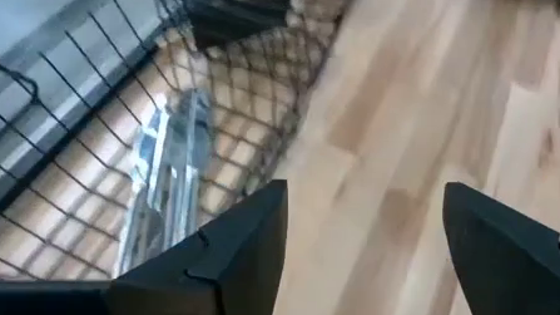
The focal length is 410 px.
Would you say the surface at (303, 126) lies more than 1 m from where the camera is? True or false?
False.
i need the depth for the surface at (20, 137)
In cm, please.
Approx. 44.7 cm.
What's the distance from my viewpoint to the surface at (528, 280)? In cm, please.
Approx. 6.5 cm.
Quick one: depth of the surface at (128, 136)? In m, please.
Approx. 0.454 m.
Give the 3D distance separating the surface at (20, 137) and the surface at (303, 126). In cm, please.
Approx. 29.1 cm.
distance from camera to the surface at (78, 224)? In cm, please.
Approx. 40.6 cm.
